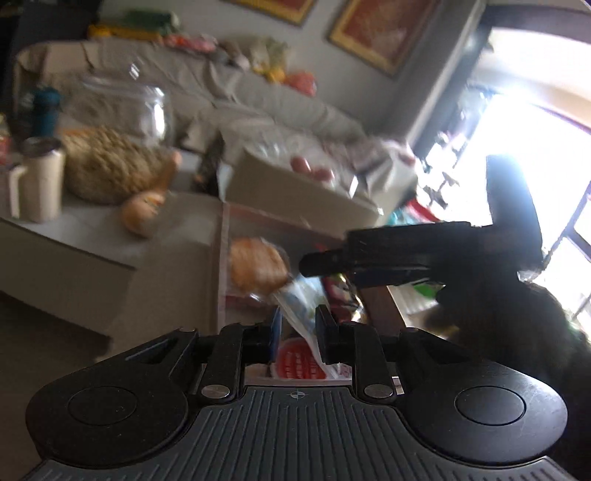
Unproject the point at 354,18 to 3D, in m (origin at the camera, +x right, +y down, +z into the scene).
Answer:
(0.476, -1.831, 1.645)

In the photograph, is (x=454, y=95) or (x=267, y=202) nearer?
(x=267, y=202)

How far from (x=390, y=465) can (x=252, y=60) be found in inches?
84.94

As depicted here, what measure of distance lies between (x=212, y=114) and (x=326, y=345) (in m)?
1.575

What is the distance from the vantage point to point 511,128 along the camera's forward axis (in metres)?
2.200

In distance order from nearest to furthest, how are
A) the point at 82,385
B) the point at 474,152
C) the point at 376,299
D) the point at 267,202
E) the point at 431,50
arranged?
1. the point at 82,385
2. the point at 376,299
3. the point at 267,202
4. the point at 431,50
5. the point at 474,152

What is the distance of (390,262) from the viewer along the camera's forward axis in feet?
0.521

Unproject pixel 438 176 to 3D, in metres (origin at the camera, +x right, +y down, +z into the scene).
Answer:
(2.000, -0.948, 3.400)

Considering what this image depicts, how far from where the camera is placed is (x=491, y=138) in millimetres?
2452

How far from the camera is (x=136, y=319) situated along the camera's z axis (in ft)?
0.692

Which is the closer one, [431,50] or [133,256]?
[133,256]

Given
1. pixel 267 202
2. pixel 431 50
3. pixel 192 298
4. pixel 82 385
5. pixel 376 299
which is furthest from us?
pixel 431 50

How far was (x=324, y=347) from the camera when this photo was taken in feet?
0.327

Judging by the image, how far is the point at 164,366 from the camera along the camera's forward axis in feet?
0.219

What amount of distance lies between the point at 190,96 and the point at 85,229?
1.505 m

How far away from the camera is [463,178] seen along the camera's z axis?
297.0cm

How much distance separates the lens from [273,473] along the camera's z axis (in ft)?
0.120

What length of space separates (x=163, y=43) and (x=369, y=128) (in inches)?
72.52

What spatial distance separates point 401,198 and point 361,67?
3.935 feet

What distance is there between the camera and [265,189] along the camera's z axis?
0.372 metres

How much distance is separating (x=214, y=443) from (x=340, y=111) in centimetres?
227.3

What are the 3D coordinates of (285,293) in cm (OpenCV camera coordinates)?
(-0.8, 4.0, 22.0)

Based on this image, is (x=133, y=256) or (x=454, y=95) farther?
(x=454, y=95)
